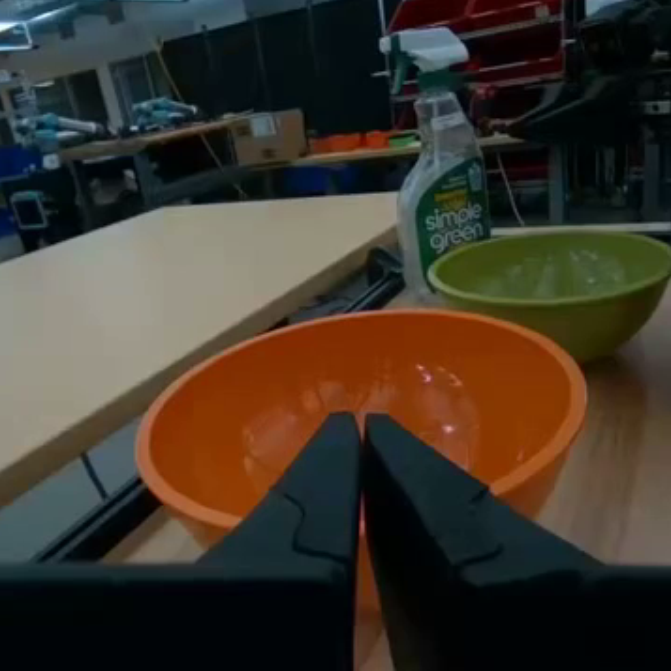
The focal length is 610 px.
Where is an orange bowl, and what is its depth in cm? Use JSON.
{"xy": [470, 378], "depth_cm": 36.5}
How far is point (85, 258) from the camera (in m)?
1.009
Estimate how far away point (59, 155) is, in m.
3.201
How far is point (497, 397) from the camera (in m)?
0.346
